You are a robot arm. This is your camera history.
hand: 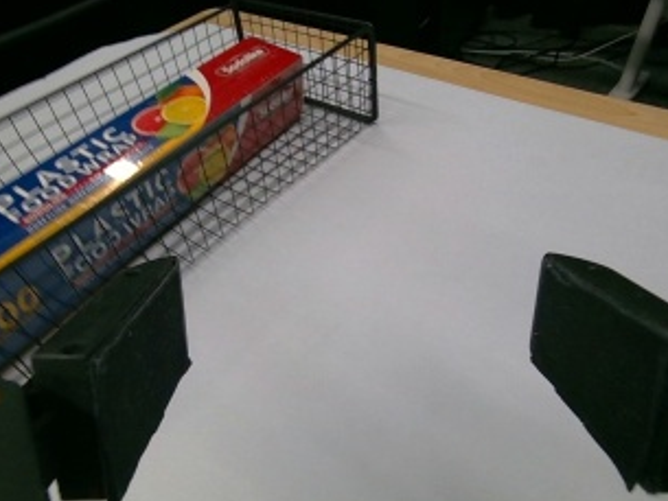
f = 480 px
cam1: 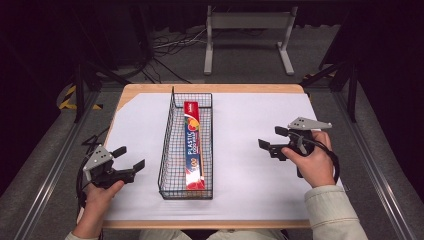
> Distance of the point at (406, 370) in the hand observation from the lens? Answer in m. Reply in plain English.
0.236 m or so.
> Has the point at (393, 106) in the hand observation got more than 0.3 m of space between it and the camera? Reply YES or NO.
YES
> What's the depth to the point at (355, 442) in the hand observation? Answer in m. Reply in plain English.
It's roughly 0.215 m from the lens.
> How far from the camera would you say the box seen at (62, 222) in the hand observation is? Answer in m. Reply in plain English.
I'd estimate 0.241 m.
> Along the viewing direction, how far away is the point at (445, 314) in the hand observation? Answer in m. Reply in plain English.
I'd estimate 0.257 m.
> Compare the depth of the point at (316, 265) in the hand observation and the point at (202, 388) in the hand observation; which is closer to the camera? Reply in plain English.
It's the point at (202, 388) in the hand observation.
